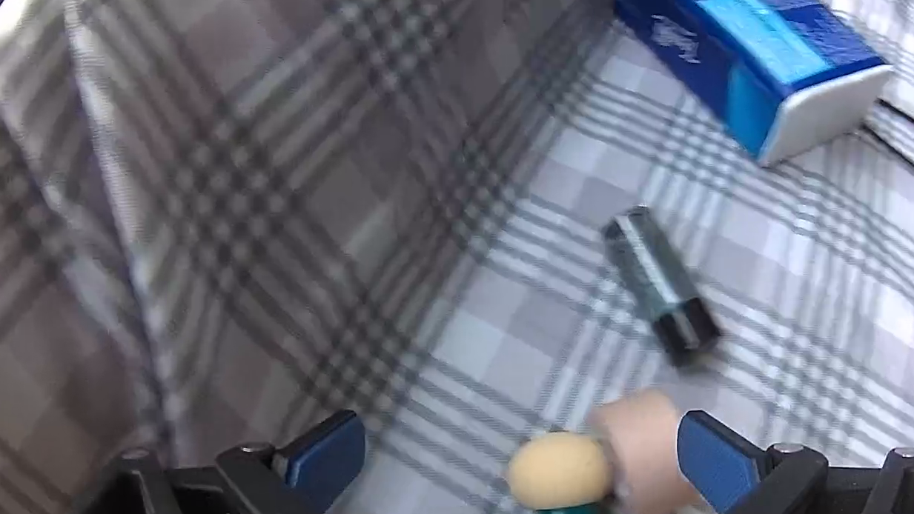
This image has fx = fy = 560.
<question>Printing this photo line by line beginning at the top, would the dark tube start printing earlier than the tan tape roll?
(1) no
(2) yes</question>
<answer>(2)</answer>
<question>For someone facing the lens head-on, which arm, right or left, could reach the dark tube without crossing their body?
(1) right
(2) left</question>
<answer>(2)</answer>
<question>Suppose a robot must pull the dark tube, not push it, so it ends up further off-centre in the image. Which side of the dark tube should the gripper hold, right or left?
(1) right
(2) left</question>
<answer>(1)</answer>
